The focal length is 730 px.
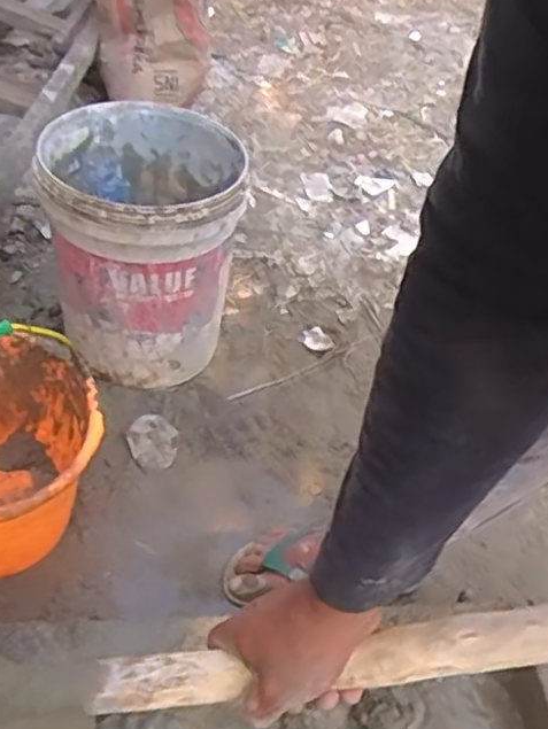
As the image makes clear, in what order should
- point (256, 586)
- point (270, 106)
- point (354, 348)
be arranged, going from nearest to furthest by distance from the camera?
point (256, 586) → point (354, 348) → point (270, 106)

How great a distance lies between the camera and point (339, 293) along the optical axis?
4.782 feet

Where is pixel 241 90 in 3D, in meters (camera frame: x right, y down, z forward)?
(-0.090, -0.774, 2.076)

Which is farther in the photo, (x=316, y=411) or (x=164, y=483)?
(x=316, y=411)

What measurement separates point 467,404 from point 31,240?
1.258 meters

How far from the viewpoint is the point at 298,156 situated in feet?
6.086

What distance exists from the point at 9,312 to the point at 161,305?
35.3cm

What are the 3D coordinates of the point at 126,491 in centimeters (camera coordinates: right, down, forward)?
(-21.4, 18.6, 107.1)

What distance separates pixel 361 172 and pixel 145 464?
1026 millimetres

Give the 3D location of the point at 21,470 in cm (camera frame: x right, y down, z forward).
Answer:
(-36.3, 15.2, 105.9)

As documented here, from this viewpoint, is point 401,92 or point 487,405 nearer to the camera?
point 487,405

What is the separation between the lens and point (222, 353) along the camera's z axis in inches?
50.84

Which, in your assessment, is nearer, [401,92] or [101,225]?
[101,225]

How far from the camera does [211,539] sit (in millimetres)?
1031

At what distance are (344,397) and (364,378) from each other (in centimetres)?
6.9

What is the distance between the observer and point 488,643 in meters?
0.468

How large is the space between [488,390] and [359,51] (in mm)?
2242

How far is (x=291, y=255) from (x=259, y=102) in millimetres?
721

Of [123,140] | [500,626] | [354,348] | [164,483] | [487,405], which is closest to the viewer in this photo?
[487,405]

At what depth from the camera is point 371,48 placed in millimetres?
2389

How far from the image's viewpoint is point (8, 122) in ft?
5.432

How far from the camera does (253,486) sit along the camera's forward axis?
1110 mm

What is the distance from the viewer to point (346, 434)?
1189 mm
